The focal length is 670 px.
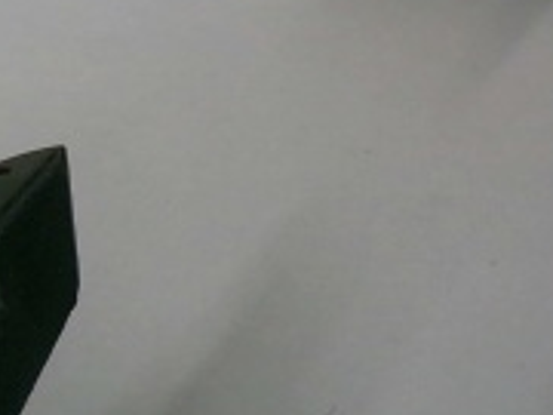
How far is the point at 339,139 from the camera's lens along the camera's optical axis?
0.205m

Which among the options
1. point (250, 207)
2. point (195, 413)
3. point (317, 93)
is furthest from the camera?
point (317, 93)

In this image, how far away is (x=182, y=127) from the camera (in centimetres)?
19.8

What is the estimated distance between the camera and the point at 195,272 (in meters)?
0.171

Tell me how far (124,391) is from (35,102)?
0.299 feet

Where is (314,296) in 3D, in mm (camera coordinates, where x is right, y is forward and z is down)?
(10, 173, 23)

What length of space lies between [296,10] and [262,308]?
119 millimetres

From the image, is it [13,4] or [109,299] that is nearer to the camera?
[109,299]

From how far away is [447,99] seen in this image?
8.80 inches

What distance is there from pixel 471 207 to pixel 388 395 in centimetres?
6.6

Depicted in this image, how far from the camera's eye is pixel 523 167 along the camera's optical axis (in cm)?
21.2

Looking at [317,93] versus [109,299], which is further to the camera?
[317,93]

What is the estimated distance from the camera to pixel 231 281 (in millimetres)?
171

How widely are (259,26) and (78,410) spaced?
14.0 cm

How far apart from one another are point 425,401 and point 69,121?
0.123m

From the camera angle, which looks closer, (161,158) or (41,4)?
(161,158)

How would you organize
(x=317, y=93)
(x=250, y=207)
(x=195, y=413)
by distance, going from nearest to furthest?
1. (x=195, y=413)
2. (x=250, y=207)
3. (x=317, y=93)

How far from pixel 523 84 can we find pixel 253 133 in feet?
0.335

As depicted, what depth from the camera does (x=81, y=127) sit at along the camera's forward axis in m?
0.191

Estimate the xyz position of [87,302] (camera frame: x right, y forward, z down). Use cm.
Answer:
(-4.6, 16.1, 2.3)

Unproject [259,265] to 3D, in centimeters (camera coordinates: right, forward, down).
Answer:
(-0.5, 17.5, 1.5)

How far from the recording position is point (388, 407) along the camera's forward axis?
0.160 metres

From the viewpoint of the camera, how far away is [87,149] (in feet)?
0.614
